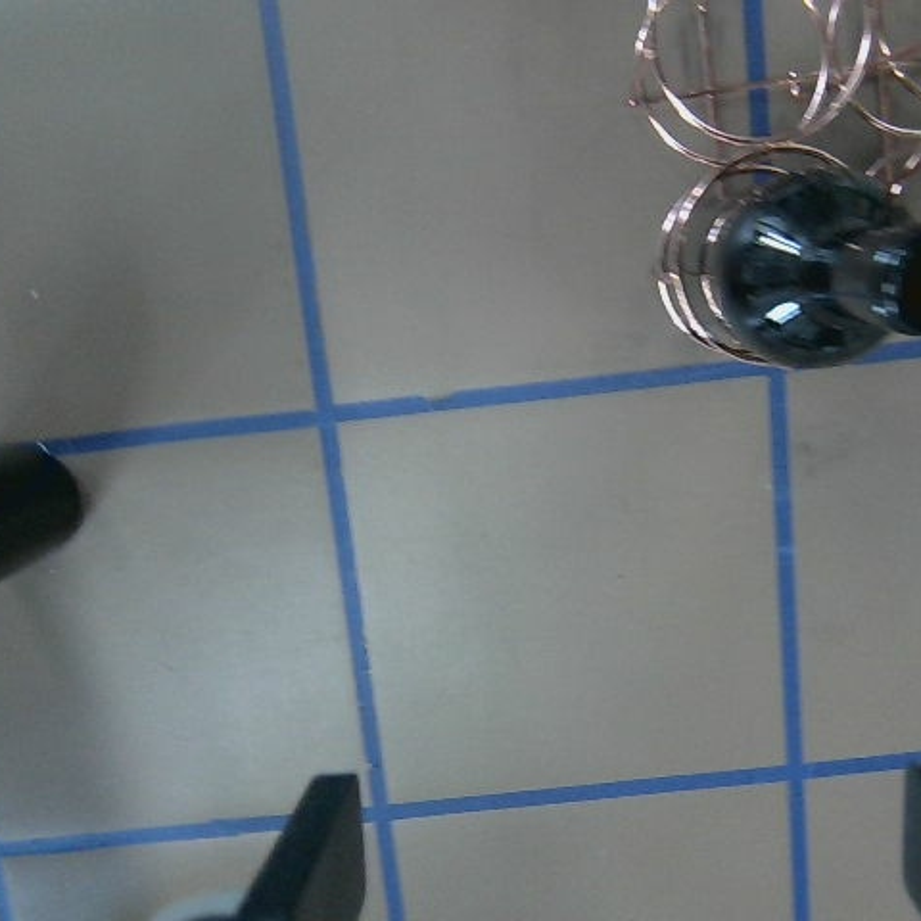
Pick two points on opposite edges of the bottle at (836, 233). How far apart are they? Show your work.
Physical size ~ 6.3 cm
Opposite edges: (816, 171), (874, 346)
Apparent size = sqrt((874 - 816)**2 + (346 - 171)**2) = 184 px
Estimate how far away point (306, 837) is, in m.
0.122
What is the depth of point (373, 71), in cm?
44.8
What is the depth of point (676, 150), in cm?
45.4
